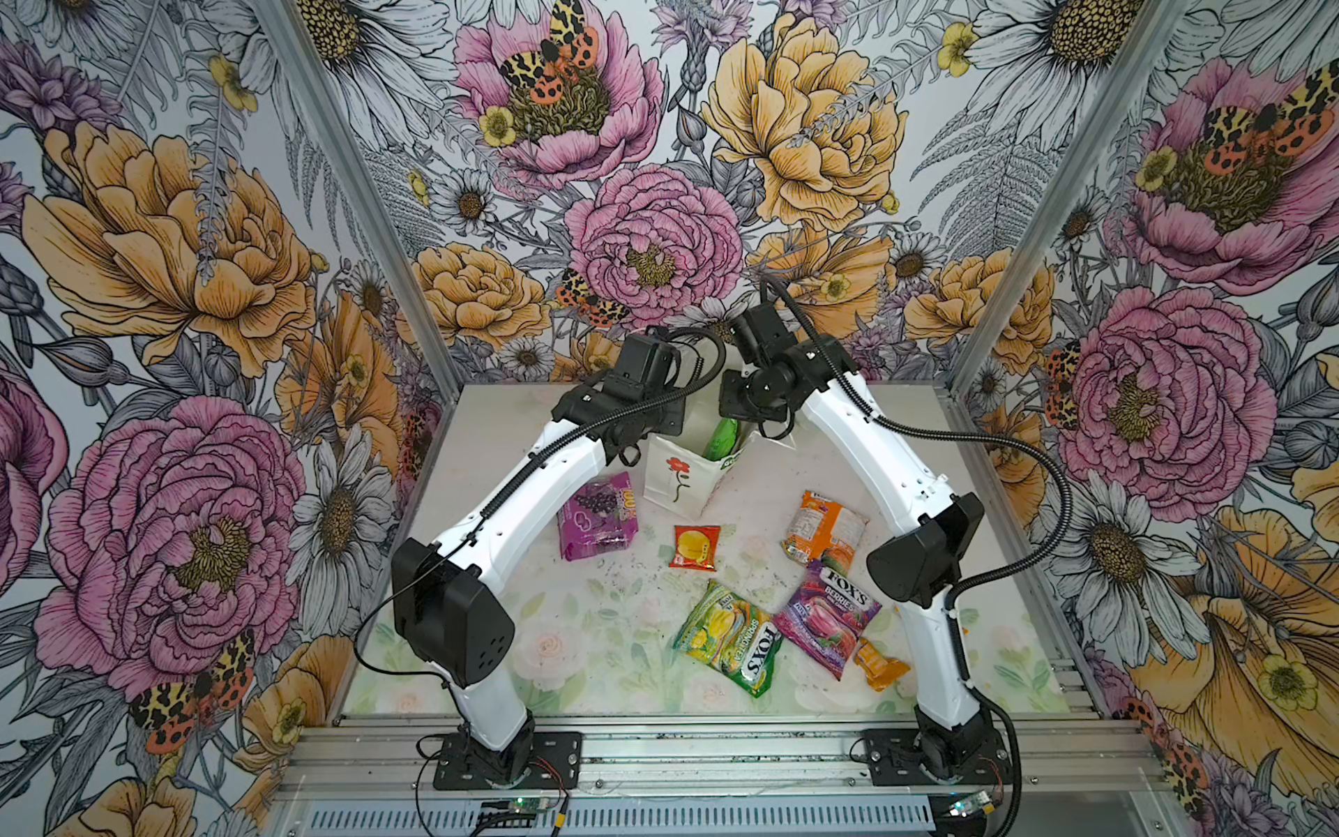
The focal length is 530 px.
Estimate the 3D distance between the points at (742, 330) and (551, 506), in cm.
32.5
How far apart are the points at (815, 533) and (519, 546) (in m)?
0.607
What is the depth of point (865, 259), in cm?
102.7
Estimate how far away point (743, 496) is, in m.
1.033
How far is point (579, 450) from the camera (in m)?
0.533
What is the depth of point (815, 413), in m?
0.600
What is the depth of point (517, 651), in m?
0.850
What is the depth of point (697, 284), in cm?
106.4
